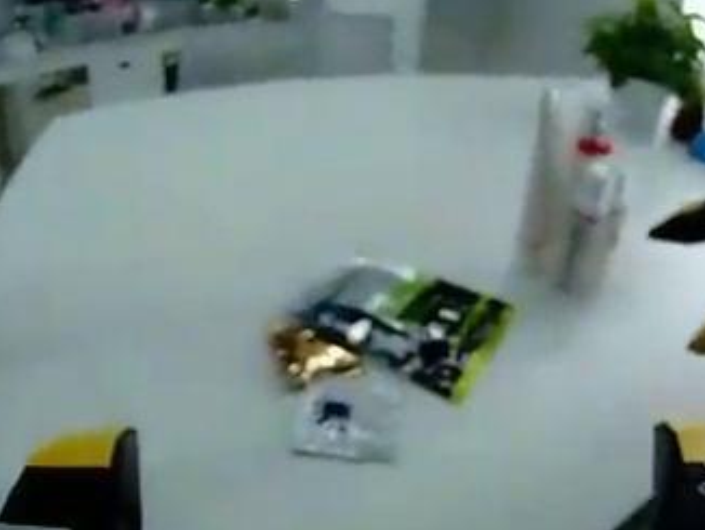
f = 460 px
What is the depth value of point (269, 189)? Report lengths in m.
approximately 0.564 meters

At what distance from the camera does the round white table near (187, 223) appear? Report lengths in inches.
approximately 19.1 inches

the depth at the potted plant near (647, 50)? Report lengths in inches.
approximately 31.7 inches

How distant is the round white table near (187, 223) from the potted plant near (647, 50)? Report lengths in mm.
approximately 1012 millimeters

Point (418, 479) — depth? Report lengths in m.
approximately 0.244 meters

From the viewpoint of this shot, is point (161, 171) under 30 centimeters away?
no

